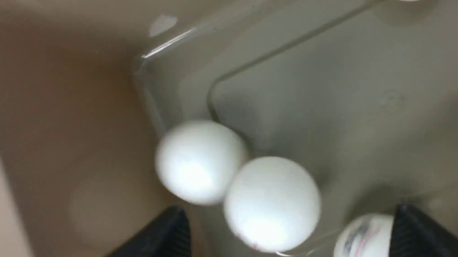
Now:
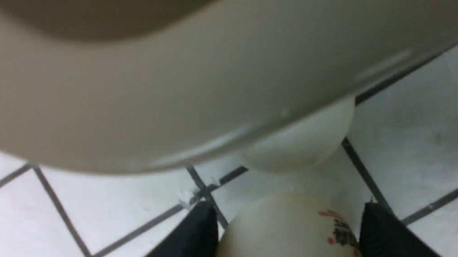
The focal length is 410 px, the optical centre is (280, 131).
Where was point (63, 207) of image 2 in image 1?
out of view
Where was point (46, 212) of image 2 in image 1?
out of view
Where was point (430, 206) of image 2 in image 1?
out of view
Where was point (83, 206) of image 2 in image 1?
out of view
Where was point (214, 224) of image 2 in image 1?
on the gripper
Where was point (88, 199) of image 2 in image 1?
out of view
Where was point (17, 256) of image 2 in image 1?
out of view
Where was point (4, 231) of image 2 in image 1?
out of view
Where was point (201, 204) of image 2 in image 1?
on the gripper
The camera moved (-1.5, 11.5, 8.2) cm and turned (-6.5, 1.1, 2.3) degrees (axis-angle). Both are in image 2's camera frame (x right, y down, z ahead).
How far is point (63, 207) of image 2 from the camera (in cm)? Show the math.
In image 1: out of view, so can't triangulate
Estimated depth ≈ 13.3 cm
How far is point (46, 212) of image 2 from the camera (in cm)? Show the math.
In image 1: out of view, so can't triangulate
Estimated depth ≈ 13.4 cm
